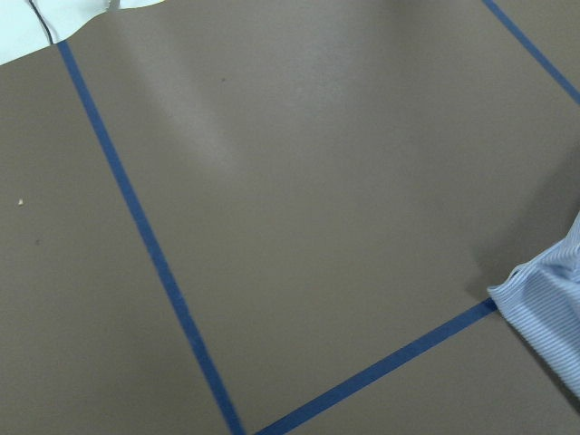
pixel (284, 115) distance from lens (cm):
37.4
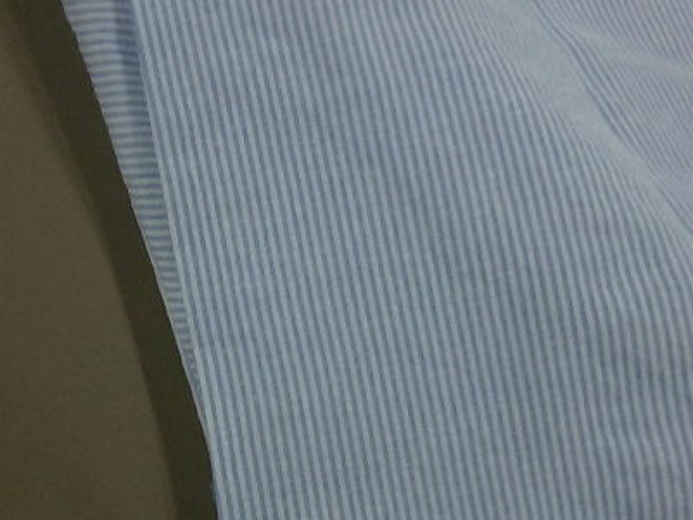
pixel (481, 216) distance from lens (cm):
19.9
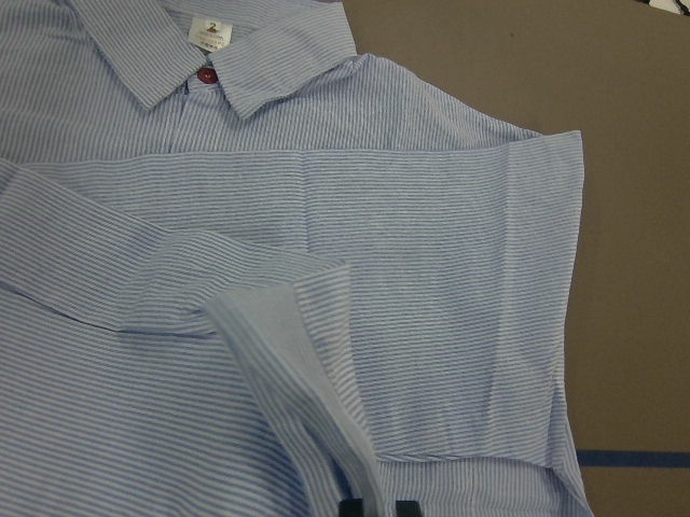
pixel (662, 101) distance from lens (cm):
43.1
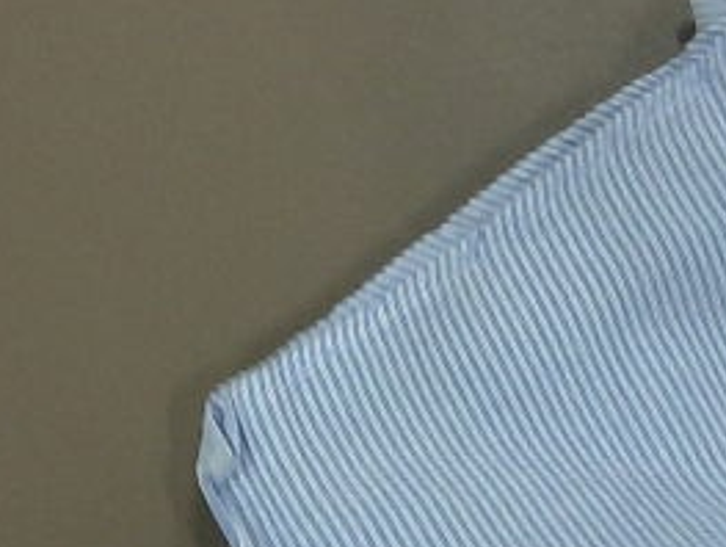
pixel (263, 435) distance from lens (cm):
26.3
